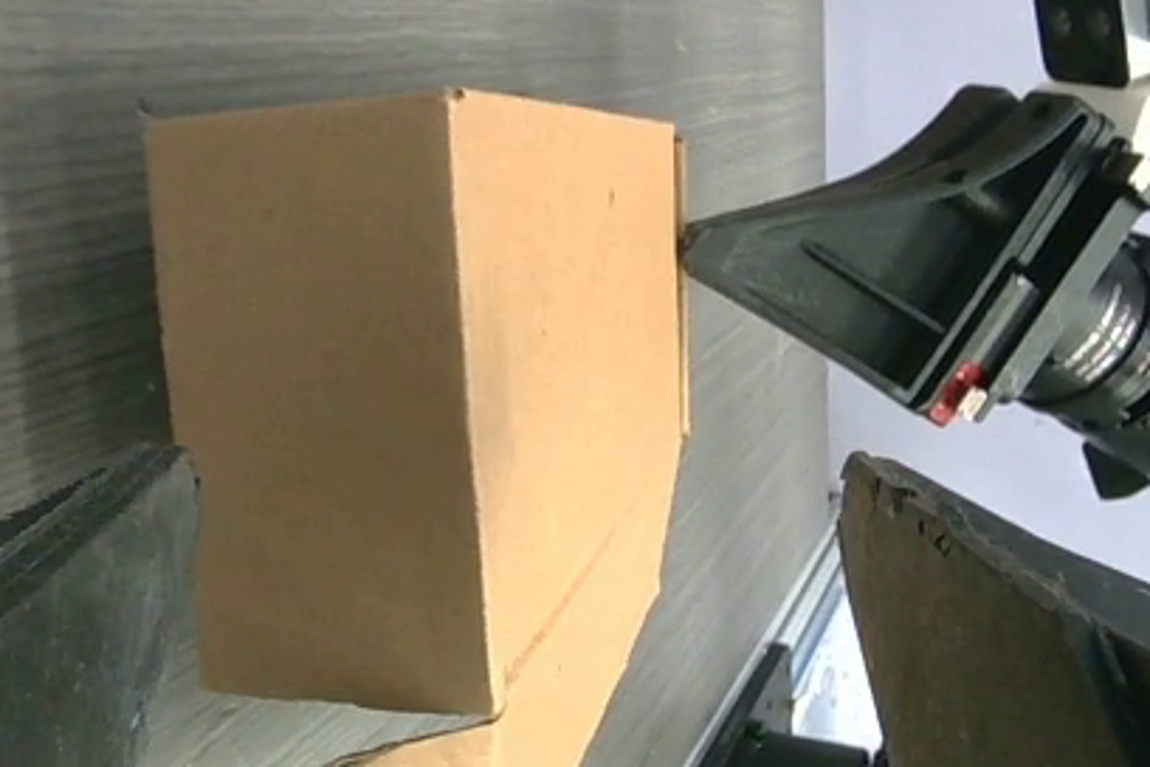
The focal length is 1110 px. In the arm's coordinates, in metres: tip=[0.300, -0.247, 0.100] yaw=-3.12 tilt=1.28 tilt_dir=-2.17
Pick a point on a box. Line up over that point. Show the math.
Box: pixel (421, 291)
Going straight down, the gripper lands at: (342, 465)
Error right in the image ≈ 0.002 m
Error up in the image ≈ 0.025 m
Image right, in the arm's axes = (cos(yaw), sin(yaw)) = (cos(-3.12), sin(-3.12)) = (-1.000, -0.022)
Image up, in the arm's axes = (-sin(yaw), cos(yaw)) = (0.022, -1.000)
Move = error right * image right + error up * image up = 0.002 * (-1.000, -0.022) + 0.025 * (0.022, -1.000) = (-0.001, -0.025) m
New position = tip + move = (0.300, -0.247) + (-0.001, -0.025) = (0.299, -0.272) m
Distance to move = sqrt((-0.001)^2 + (-0.025)^2) = 0.025 m
Lined up to begin with (within 0.02 m)? 0.025 >= 0.02, so no
